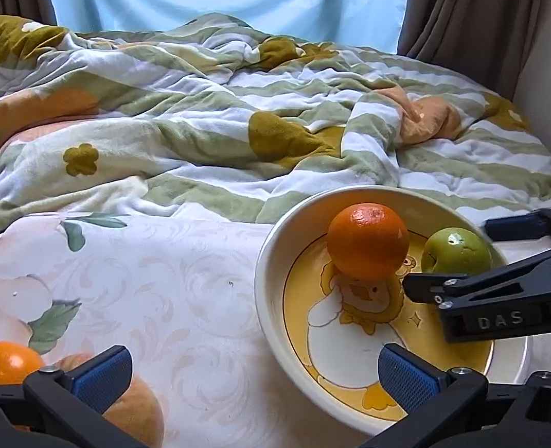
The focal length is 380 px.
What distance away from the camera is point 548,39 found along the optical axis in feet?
2.885

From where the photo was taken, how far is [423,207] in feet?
0.955

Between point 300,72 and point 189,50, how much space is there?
0.280 m

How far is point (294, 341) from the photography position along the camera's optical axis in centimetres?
22.6

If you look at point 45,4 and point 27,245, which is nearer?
point 27,245

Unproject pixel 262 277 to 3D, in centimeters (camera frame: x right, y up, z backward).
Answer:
(-0.8, -3.2, -22.5)

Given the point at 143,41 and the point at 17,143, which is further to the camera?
the point at 143,41

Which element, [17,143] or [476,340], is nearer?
[476,340]

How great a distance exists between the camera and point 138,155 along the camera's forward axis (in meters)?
0.605

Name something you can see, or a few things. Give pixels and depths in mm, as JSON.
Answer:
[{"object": "cream bowl", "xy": [271, 309], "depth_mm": 218}, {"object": "tablecloth", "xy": [152, 282], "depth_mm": 256}, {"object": "rumpled striped blanket", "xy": [177, 128], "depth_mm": 639}, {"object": "green apple", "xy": [455, 250], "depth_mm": 232}, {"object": "yellowish apple", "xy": [130, 409], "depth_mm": 144}, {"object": "small orange", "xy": [2, 362], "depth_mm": 158}]

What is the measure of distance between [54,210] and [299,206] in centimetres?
46.6

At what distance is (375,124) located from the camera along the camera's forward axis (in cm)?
67.2

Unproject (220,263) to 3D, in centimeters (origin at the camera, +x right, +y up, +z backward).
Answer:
(-3.9, -2.8, -27.3)

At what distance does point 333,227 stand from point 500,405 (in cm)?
18.3

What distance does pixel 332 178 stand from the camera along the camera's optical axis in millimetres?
534

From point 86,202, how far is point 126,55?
1.218 ft

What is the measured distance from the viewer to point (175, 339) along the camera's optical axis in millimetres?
227

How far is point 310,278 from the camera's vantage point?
0.860 feet
